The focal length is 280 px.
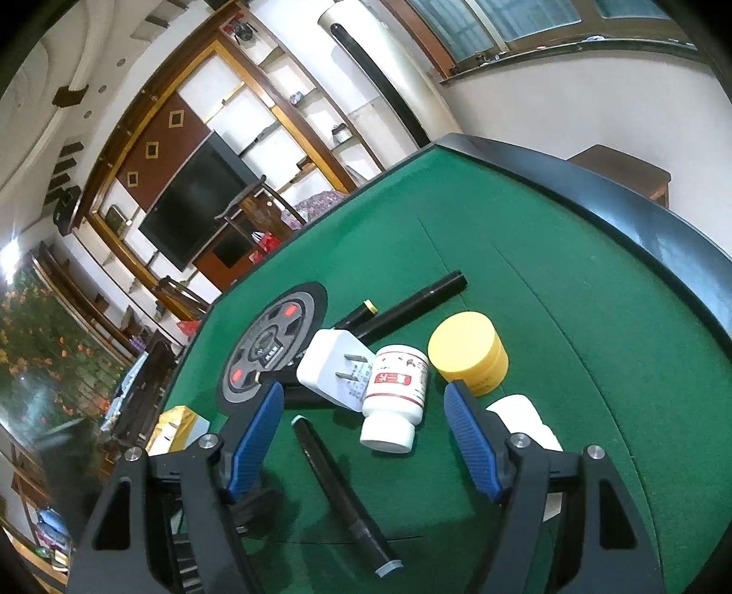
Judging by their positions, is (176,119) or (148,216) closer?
(176,119)

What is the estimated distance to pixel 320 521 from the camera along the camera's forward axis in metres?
0.144

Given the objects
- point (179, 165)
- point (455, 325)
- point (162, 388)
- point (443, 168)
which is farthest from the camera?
point (179, 165)

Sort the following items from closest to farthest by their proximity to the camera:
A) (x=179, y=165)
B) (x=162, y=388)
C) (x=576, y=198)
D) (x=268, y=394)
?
(x=268, y=394)
(x=576, y=198)
(x=162, y=388)
(x=179, y=165)

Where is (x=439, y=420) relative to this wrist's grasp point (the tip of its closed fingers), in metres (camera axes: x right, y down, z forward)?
(0.044, 0.031, 0.025)

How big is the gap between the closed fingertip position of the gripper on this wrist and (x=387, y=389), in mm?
28

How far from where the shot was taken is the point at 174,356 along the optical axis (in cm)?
173.8

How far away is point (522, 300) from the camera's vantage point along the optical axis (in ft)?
0.566

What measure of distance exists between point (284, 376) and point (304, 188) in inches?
87.73

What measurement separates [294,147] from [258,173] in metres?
0.376

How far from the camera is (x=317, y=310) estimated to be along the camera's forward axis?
1.144 feet

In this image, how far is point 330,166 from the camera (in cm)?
198.8

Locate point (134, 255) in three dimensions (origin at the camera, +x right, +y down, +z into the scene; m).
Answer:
(-2.476, -0.564, 2.248)

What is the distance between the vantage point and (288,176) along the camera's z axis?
2084 millimetres

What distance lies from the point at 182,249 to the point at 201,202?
0.532 metres

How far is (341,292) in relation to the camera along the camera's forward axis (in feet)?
1.128

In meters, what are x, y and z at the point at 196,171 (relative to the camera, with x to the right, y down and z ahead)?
(-1.380, -1.122, 1.815)

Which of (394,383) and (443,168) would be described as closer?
(394,383)

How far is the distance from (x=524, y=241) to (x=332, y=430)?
0.718 ft

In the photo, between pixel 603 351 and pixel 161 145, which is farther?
pixel 161 145

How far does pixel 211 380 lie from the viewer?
42.5 cm

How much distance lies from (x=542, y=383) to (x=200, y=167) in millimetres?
2508

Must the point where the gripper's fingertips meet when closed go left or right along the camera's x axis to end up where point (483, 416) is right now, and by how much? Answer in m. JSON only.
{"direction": "right", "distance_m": 0.039}

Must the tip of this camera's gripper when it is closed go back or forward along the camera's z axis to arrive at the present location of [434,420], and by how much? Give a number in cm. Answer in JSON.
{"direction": "forward", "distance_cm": 2.7}

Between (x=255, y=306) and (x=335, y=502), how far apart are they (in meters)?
0.455

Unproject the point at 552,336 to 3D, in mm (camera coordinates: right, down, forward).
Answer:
(113, 17, 141)

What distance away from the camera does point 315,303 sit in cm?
36.4
